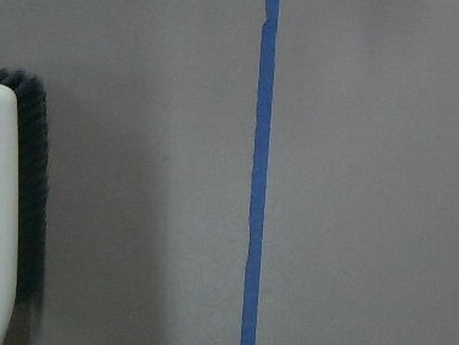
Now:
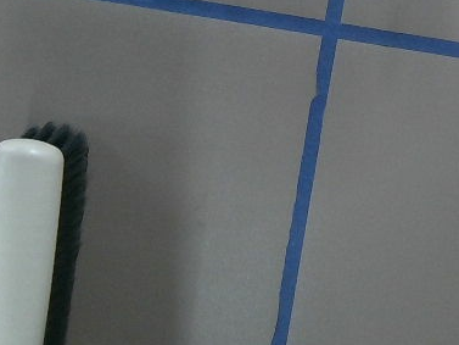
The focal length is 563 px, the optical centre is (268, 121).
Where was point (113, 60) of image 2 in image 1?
[61, 2]
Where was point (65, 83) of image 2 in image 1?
[15, 29]
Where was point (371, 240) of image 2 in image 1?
[334, 159]
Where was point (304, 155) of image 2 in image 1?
[261, 81]
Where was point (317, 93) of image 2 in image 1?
[267, 17]
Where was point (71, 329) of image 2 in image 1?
[47, 273]
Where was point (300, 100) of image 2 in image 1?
[251, 26]
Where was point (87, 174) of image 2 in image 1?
[47, 119]
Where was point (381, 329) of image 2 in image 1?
[352, 246]
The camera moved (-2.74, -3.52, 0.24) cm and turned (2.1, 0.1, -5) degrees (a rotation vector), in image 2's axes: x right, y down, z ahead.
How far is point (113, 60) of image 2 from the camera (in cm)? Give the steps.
In image 1: (61, 2)
Lens distortion: small
With the camera's turn undone = (61, 2) rotated by (-2.1, -0.1, 5) degrees = (72, 6)
Parallax in y = 6 - 60 = -54 px
Pixels from centre = 6 - 121 = -115 px
Depth = (focal length * move down - pixels from centre * move ahead) / parallax = (563 * (-3.52) - (-115) * 0.24) / (-54) = (-1981.76 - (-27.6)) / (-54) = -1954.16 / (-54) = 36.2 cm
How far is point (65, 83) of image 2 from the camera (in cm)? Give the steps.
In image 1: (15, 29)
Lens distortion: small
With the camera's turn undone = (15, 29) rotated by (-2.1, -0.1, 5) degrees = (23, 28)
Parallax in y = 28 - 83 = -55 px
Pixels from centre = 28 - 121 = -93 px
Depth = (focal length * move down - pixels from centre * move ahead) / parallax = (563 * (-3.52) - (-93) * 0.24) / (-55) = (-1981.76 - (-22.32)) / (-55) = -1959.44 / (-55) = 35.6 cm
